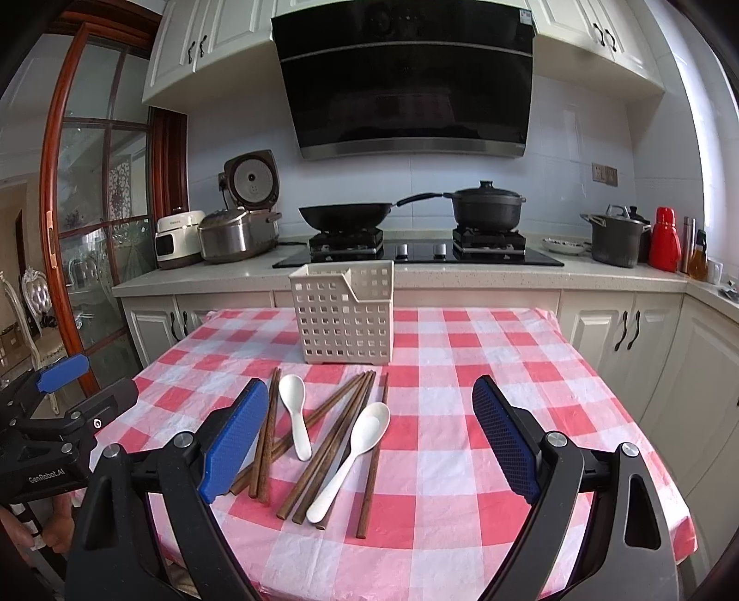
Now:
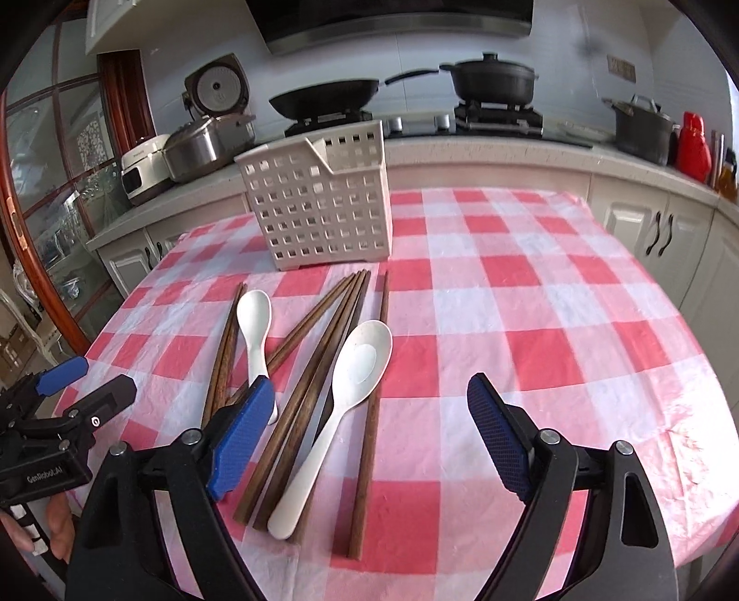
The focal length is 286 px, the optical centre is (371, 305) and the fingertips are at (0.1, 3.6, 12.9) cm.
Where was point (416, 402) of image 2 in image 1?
[403, 452]
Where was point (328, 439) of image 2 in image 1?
[345, 470]
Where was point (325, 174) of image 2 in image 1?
[352, 301]
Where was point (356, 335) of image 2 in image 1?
[367, 410]
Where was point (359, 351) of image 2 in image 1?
[369, 420]
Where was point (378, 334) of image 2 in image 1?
[381, 411]
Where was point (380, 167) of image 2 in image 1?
[389, 301]
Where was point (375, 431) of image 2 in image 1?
[376, 467]
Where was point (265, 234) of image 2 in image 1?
[299, 334]
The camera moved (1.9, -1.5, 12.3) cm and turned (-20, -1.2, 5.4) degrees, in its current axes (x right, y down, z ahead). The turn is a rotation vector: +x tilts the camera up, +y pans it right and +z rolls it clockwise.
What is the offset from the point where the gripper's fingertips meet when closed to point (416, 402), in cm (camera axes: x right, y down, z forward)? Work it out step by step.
In image 1: (403, 452)
Lens distortion: too large to triangulate
Estimated depth ≈ 17.8 cm
Right of the camera ≈ 3.0 cm
Down from the camera ≈ 6.3 cm
Offset = (right, down, depth) − fingertips = (3.0, 6.3, 17.8) − (0.1, 3.6, 12.9) = (2.9, 2.7, 4.9) cm
Would the fingertips close on that exact spot? no
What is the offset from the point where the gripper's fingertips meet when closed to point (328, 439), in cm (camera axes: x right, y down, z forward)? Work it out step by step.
In image 1: (345, 470)
Lens distortion: too large to triangulate
Estimated depth ≈ 15.8 cm
Right of the camera ≈ -2.6 cm
Down from the camera ≈ 8.1 cm
Offset = (right, down, depth) − fingertips = (-2.6, 8.1, 15.8) − (0.1, 3.6, 12.9) = (-2.7, 4.5, 2.9) cm
Would the fingertips close on that exact spot? no
